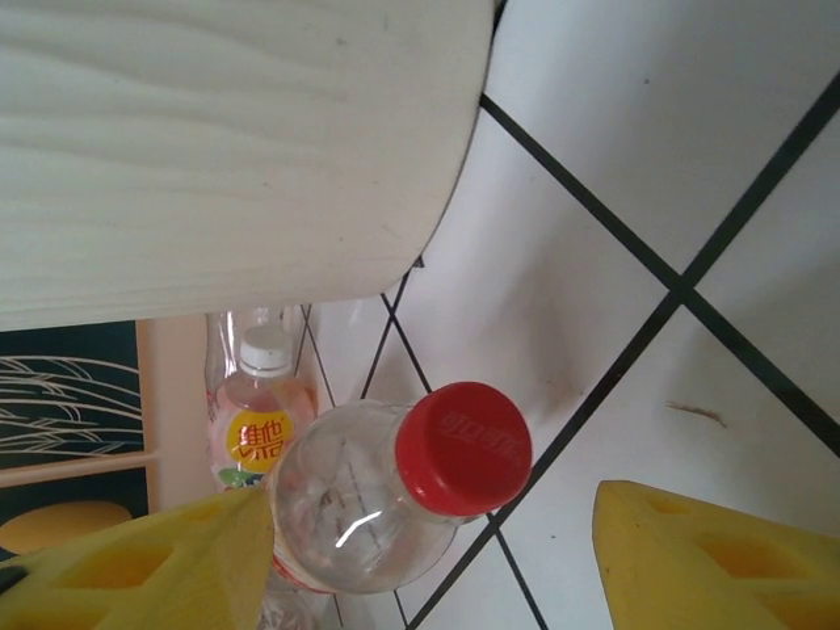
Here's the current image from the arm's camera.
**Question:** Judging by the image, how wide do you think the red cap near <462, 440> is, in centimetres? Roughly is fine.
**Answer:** 3 centimetres wide.

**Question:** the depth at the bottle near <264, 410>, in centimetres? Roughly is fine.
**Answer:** 31 centimetres or so.

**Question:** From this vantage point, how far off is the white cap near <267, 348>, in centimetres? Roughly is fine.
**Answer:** 30 centimetres, roughly.

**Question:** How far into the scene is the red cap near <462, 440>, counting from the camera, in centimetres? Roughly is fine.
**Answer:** 11 centimetres or so.

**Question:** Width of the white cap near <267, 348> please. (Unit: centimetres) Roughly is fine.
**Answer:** I'd say 3 centimetres.

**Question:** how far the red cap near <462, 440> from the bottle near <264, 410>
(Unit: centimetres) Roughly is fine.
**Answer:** I get 22 centimetres.

